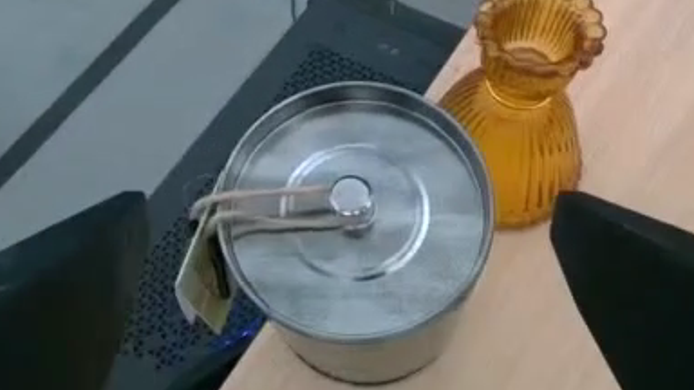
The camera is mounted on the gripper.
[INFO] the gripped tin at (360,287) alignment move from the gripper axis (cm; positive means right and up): 0.5, -3.8
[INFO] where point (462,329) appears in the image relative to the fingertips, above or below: below
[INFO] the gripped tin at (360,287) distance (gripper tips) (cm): 5.0
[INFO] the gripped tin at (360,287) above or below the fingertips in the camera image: below
